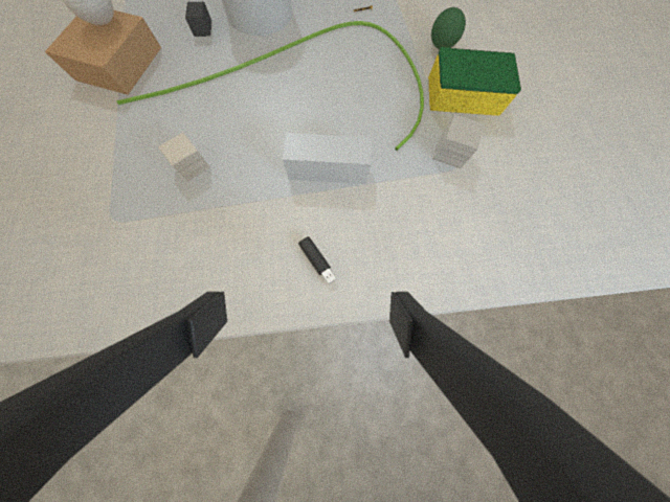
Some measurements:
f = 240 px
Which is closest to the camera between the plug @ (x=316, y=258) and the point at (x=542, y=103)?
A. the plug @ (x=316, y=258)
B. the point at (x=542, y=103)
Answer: A. the plug @ (x=316, y=258)
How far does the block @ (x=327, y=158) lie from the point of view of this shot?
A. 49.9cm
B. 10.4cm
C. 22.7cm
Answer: C. 22.7cm
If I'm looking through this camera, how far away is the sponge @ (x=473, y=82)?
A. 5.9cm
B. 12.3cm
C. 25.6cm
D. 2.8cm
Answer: C. 25.6cm
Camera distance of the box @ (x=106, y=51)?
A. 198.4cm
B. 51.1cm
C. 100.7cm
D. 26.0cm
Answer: D. 26.0cm
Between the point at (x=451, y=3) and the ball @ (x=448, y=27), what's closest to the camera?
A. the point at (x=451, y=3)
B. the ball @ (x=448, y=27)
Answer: B. the ball @ (x=448, y=27)
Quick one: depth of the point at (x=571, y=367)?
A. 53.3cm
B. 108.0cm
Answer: B. 108.0cm
